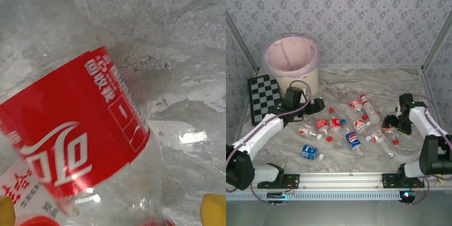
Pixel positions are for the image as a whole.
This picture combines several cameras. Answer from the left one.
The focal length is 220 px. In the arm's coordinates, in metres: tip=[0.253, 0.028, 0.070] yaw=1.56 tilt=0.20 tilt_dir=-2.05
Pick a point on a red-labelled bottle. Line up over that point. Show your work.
Red-labelled bottle: at (71, 141)
Spot straight below the gripper: (114, 177)
Offset right in the image ≈ -0.011 m
Offset up in the image ≈ 0.033 m
Image right, in the arm's axes = (cos(yaw), sin(yaw)) = (cos(1.56), sin(1.56)) = (0.011, 1.000)
Image up, in the arm's axes = (-sin(yaw), cos(yaw)) = (-1.000, 0.011)
Move = offset right × image right + offset up × image up = -0.011 × (0.011, 1.000) + 0.033 × (-1.000, 0.011) = (-0.033, -0.011) m
New position = tip + move = (0.253, 0.028) + (-0.033, -0.011) = (0.220, 0.017) m
Length of the move = √((-0.033)² + (-0.011)²) = 0.035 m
Already lined up (within 0.02 m)? 0.035 ≥ 0.02, so no
